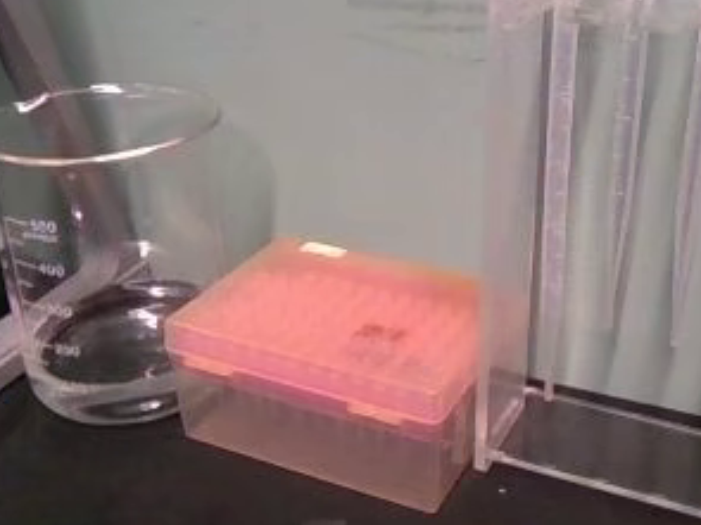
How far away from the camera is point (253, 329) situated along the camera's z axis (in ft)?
1.183

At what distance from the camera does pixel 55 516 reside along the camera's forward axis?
35.1 cm

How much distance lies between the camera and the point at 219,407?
368mm

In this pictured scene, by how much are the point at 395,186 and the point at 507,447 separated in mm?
119

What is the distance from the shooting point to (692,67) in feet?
1.031

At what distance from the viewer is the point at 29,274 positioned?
1.206 feet

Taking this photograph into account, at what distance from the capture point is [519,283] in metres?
0.368

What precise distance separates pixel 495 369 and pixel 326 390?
0.210ft

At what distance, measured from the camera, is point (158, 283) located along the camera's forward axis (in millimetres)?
374

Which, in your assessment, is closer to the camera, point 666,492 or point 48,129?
point 666,492

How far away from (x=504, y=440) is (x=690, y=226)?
0.111 meters

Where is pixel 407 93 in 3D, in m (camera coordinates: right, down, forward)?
(0.024, -0.068, 0.379)

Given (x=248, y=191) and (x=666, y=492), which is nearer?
(x=666, y=492)

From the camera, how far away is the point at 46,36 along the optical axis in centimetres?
41.0

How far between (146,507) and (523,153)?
18.9 centimetres

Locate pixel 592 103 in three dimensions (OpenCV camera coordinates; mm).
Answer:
(89, -59, 335)

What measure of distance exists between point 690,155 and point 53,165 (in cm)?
22.4

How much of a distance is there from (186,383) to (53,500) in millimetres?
61

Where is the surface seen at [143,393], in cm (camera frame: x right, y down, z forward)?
(-8.0, 5.2, 38.9)

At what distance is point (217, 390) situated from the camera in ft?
1.194

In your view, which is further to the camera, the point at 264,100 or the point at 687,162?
the point at 264,100
